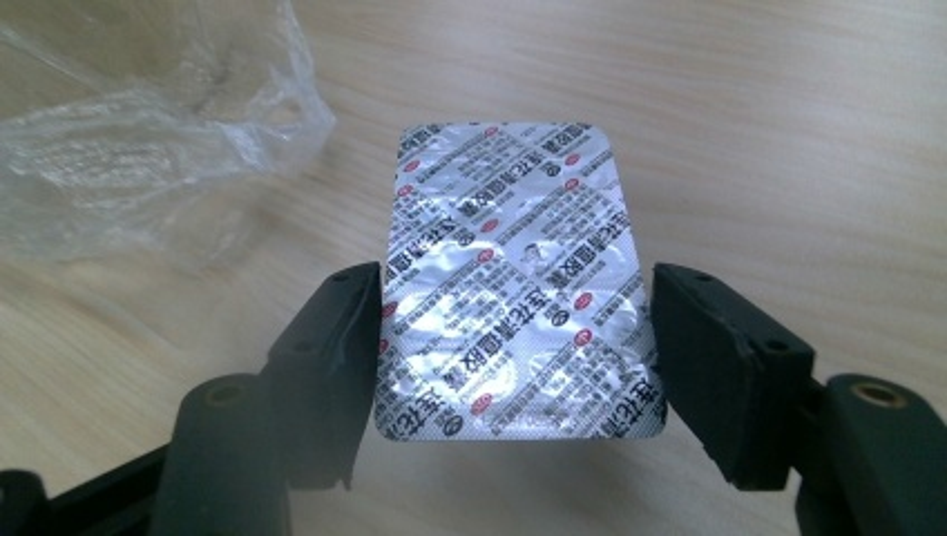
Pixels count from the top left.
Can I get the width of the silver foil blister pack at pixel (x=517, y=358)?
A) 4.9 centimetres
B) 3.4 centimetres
A
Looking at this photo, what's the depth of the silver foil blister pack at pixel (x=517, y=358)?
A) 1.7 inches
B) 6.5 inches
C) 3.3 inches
C
